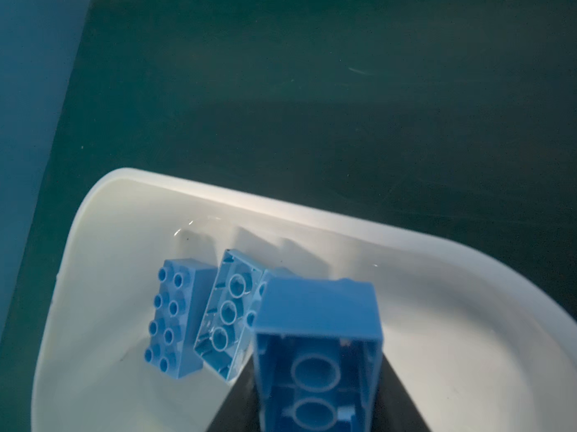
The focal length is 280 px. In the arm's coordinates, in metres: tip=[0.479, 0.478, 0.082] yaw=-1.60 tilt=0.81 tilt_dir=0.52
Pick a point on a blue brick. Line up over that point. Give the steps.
Blue brick: at (318, 331)
Spot straight below the gripper: (306, 363)
Gap right in the picture ~ 0.018 m
Gap up in the picture ~ 0.017 m
Picture right, in the arm's axes = (cos(yaw), sin(yaw)) = (cos(-1.60), sin(-1.60)) = (-0.029, -1.000)
Picture up, in the arm's axes = (-sin(yaw), cos(yaw)) = (1.000, -0.029)
Move = gap right * picture right + gap up * picture up = 0.018 * (-0.029, -1.000) + 0.017 * (1.000, -0.029) = (0.016, -0.018) m
Target = tip + move = (0.479, 0.478) + (0.016, -0.018) = (0.495, 0.460) m
Length of the move = sqrt(0.016**2 + (-0.018)**2) = 0.024 m
Already lined up (within 0.02 m)? 0.024 >= 0.02, so no
